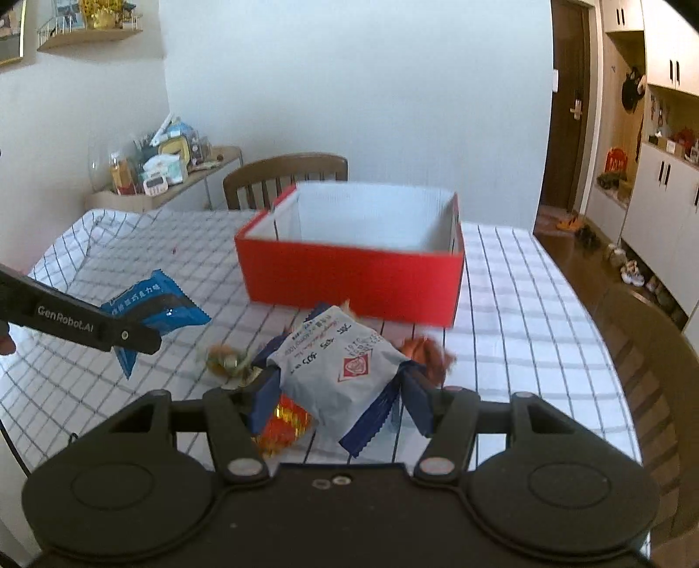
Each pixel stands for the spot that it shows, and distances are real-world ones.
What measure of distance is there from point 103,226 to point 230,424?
0.917m

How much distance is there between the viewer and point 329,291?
400mm

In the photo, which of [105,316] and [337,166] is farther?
[337,166]

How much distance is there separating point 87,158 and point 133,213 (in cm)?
36.0

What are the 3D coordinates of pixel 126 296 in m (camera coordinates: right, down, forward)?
(-0.159, -0.001, 0.201)

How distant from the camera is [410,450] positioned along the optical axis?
267 mm

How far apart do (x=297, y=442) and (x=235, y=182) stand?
0.971 metres

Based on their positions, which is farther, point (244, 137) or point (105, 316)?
point (244, 137)

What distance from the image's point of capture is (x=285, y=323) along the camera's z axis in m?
0.417

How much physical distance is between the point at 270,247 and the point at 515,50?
3.935 feet

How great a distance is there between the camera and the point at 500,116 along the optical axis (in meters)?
0.995

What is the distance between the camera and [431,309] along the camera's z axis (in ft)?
1.234

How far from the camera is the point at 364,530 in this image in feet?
0.136

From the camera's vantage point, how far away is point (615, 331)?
0.418 metres

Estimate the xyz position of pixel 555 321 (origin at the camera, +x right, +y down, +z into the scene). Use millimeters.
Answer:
(295, 33, 384)

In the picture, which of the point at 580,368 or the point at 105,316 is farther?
the point at 580,368

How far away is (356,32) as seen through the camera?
2.956 ft
